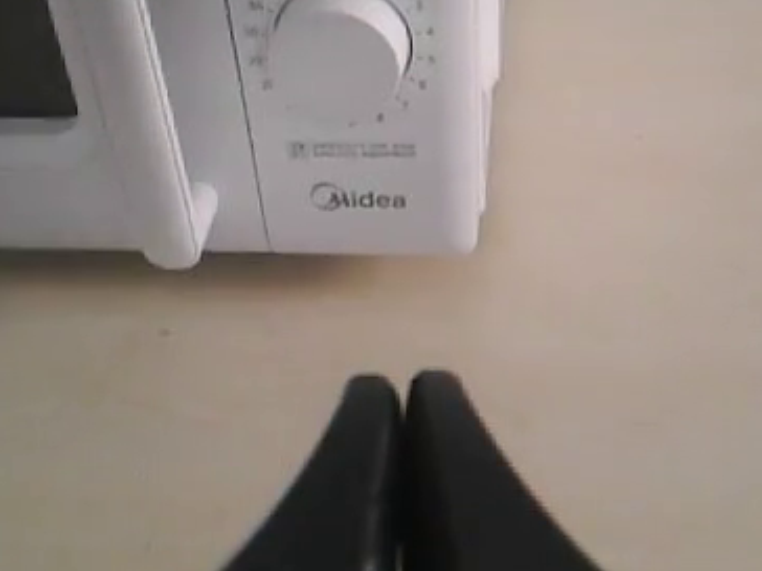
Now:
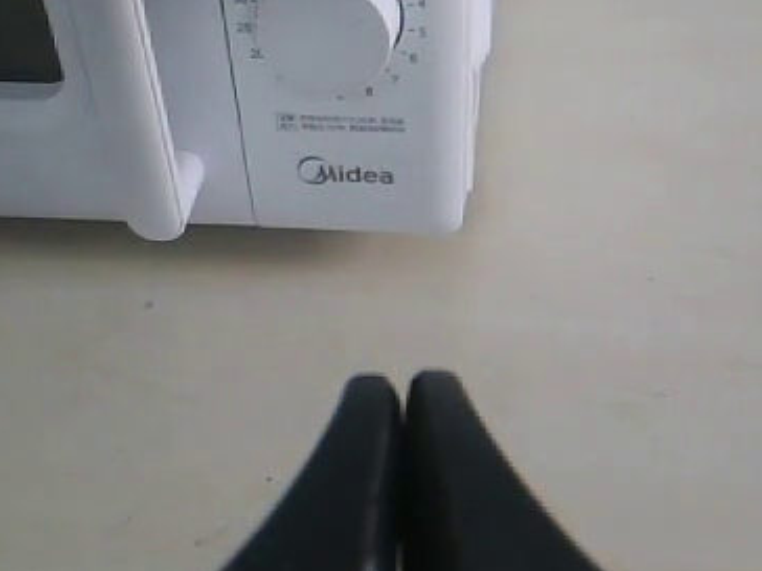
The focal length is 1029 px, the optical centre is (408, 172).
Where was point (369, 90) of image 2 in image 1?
[380, 117]
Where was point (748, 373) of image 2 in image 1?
out of view
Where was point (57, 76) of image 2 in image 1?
[71, 111]
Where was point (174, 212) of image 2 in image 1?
[189, 239]
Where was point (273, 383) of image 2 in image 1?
[290, 410]
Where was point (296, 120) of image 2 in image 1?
[308, 148]
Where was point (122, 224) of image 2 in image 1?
[137, 253]
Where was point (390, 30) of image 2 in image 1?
[399, 58]
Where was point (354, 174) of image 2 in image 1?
[367, 199]
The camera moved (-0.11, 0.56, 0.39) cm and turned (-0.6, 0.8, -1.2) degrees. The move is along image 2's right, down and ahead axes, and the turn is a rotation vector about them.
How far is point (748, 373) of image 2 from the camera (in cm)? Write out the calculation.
Same point in image 1: out of view, so can't triangulate
Depth by eye ≈ 34.3 cm
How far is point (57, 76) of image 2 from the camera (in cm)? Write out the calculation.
Same point in image 1: (71, 111)
Lens distortion: small
Without the rotation = (71, 111) rotated by (0.6, -0.8, 1.2) degrees = (56, 93)
Parallax in y = 93 - 76 = 17 px
Pixels from centre = 93 - 172 = -79 px
Depth = (focal length · move down - pixels from centre · move ahead) / parallax = (1029 · 0.56 - (-79) · 0.39) / 17 = (576.24 - (-30.81)) / 17 = 607.05 / 17 = 35.7 cm
